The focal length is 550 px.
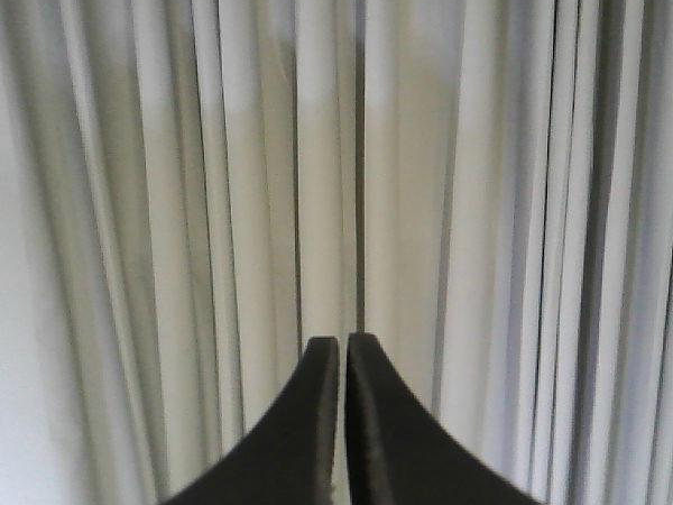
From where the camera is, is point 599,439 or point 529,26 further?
point 599,439

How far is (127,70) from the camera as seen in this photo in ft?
2.742

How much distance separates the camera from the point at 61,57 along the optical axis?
0.797 metres

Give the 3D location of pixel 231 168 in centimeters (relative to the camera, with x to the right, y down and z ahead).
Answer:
(-16.2, -13.0, 86.0)

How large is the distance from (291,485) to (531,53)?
91.1cm

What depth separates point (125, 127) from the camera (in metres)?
0.860

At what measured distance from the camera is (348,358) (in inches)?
4.14

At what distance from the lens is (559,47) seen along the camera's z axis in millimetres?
825

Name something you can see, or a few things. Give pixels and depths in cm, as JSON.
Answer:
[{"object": "grey pleated curtain", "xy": [341, 154], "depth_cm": 89.1}]

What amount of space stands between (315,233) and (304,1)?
352 mm

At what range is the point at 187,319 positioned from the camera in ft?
3.125

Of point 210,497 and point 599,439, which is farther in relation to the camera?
point 599,439

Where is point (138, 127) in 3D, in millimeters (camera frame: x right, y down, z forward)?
(-309, -196, 869)

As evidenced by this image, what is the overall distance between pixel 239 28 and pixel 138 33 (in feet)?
0.471

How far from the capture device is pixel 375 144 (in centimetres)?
87.3

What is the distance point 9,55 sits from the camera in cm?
75.7

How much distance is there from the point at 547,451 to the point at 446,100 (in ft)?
2.151

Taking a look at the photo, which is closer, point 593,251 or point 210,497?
point 210,497
